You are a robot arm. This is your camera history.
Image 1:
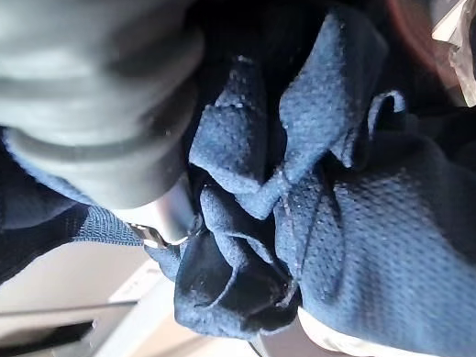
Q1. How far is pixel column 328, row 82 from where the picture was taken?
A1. approximately 7 cm

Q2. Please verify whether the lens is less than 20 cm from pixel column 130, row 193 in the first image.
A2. yes

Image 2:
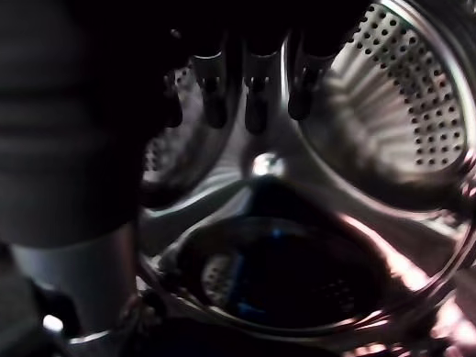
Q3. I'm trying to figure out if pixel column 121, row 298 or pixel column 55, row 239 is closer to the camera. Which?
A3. pixel column 55, row 239

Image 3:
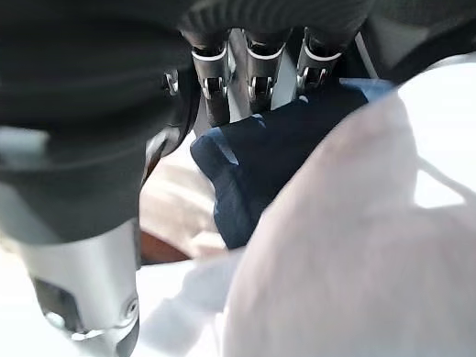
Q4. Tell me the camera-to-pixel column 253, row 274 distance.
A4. approximately 11 cm

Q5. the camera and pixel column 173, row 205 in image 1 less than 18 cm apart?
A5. yes

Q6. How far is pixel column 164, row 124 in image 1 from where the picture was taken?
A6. approximately 7 cm

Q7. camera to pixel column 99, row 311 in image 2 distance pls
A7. approximately 9 cm

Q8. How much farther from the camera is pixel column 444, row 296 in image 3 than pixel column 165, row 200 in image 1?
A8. 3 cm

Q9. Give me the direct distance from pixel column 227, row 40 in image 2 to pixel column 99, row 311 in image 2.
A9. approximately 11 cm

